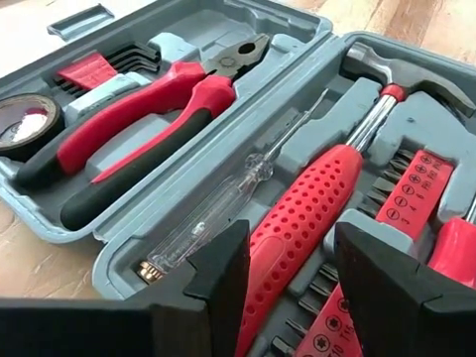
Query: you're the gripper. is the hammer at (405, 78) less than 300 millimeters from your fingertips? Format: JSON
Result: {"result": true}
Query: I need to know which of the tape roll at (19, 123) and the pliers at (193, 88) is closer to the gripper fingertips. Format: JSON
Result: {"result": "pliers"}
